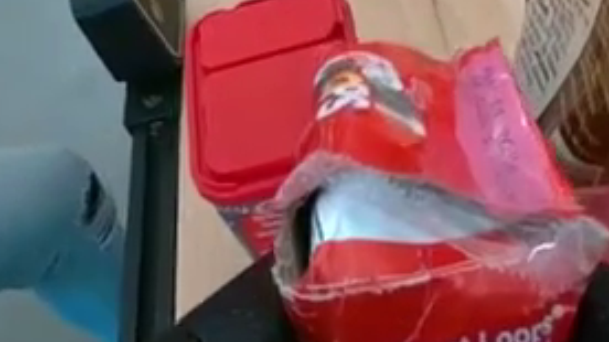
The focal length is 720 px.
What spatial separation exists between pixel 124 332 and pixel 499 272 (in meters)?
0.194

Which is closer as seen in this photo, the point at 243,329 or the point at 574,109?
the point at 243,329

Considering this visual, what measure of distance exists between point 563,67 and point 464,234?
0.109 metres

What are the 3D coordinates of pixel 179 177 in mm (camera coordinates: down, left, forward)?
(2, 47, 278)

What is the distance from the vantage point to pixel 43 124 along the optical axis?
4.826 feet

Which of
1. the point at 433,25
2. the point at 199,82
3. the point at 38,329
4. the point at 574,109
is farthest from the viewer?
the point at 38,329

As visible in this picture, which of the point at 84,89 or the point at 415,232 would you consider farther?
the point at 84,89

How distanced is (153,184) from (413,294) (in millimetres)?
217

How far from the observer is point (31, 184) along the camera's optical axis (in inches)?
27.73

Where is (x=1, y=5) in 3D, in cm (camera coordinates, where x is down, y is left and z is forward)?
(-39.8, 72.4, 173.2)

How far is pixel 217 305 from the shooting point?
80 mm

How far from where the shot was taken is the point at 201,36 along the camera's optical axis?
201 millimetres

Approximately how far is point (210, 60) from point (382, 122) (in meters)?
0.117

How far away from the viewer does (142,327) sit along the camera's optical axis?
246mm

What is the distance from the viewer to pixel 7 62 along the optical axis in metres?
1.603

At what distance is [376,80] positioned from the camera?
0.092m

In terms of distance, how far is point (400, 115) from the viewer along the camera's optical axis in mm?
87

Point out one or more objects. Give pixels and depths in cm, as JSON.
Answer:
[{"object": "red-lidded tub", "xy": [268, 91], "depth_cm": 18.5}, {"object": "brown packet", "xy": [599, 1], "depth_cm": 14.9}]
